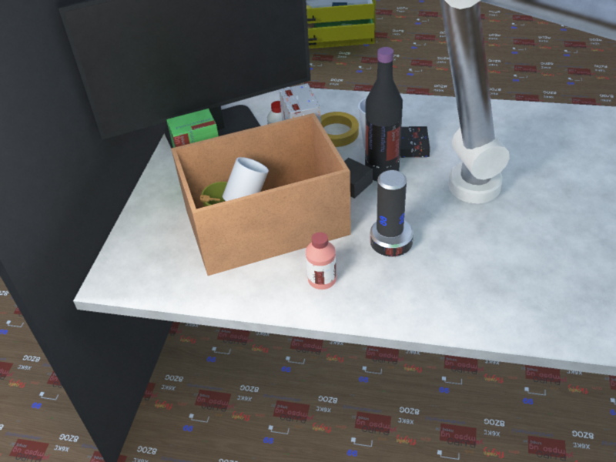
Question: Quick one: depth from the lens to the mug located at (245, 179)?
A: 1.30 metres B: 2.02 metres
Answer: A

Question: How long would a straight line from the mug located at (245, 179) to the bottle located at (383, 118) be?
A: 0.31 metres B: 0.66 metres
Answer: A

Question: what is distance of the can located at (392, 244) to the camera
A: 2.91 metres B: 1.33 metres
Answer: B

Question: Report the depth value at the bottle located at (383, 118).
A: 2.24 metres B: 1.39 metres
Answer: B

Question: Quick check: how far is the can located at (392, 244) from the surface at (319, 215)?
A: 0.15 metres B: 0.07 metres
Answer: A

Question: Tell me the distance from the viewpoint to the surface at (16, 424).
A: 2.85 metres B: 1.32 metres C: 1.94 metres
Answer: C

